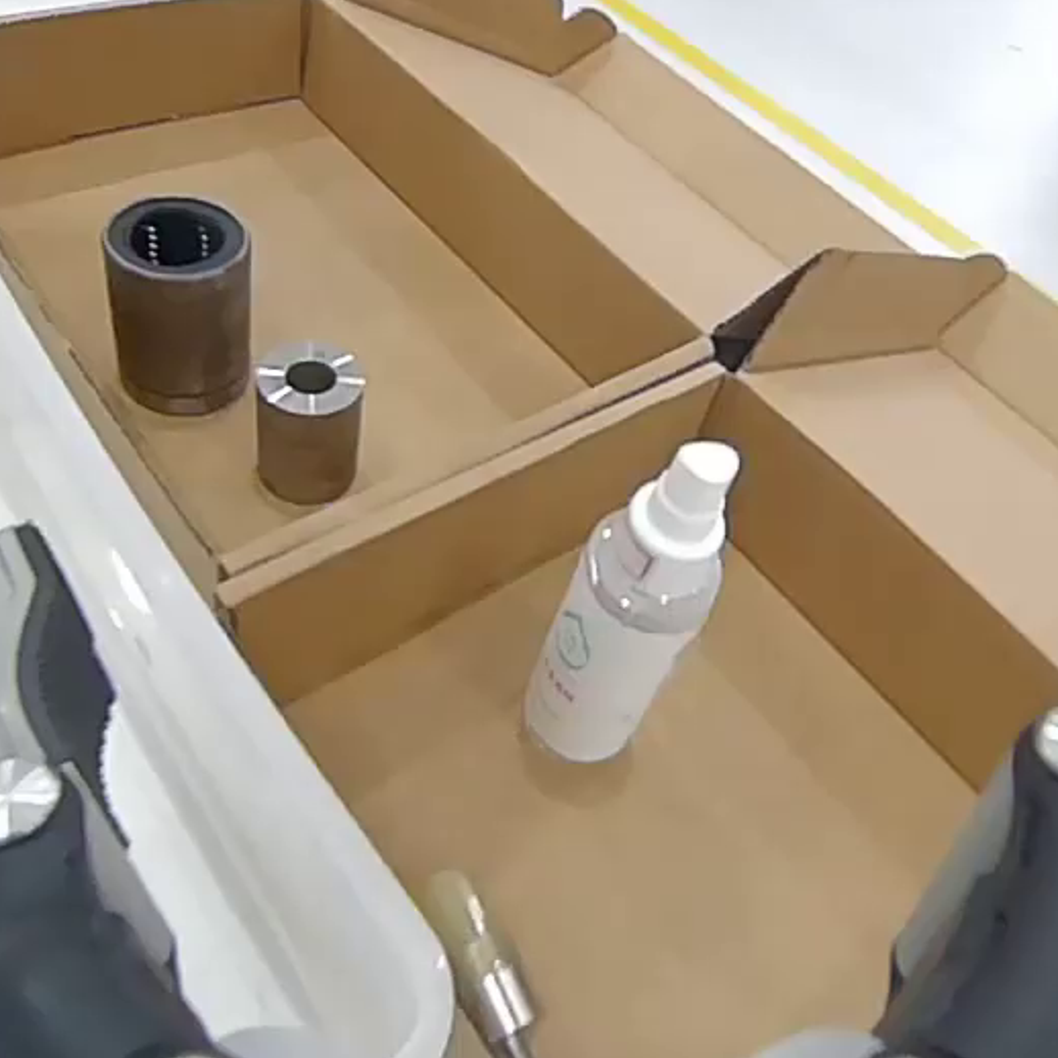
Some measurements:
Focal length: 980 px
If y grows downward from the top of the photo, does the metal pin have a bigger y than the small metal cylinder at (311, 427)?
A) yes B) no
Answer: A
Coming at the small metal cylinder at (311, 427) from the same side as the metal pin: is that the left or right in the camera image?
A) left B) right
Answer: B
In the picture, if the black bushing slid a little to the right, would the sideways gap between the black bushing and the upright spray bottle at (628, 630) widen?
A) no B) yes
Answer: A
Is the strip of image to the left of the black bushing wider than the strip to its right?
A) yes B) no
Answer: B
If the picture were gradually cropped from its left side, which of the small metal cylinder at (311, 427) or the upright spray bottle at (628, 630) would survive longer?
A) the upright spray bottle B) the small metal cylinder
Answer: A
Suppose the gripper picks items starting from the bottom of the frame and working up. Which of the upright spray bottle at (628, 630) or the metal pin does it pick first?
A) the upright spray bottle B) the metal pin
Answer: B
